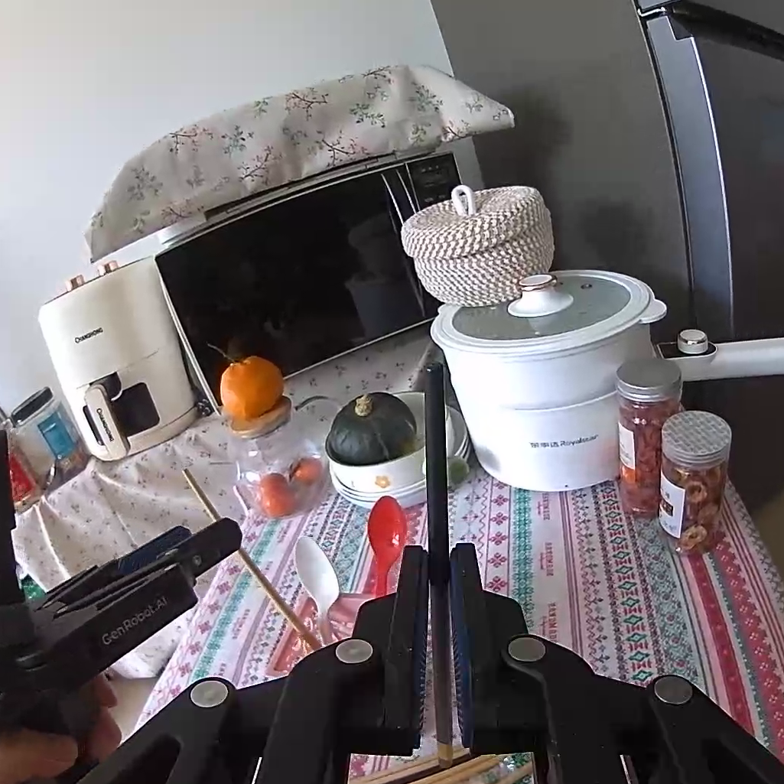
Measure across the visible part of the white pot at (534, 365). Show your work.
Physical size ≈ 21.4 cm
Edges: (534, 277), (603, 480)
Size in pixels = √((603 − 534)² + (480 − 277)²) = 214 px
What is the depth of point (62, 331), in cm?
52.7
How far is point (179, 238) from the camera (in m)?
0.51
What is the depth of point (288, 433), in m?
0.55
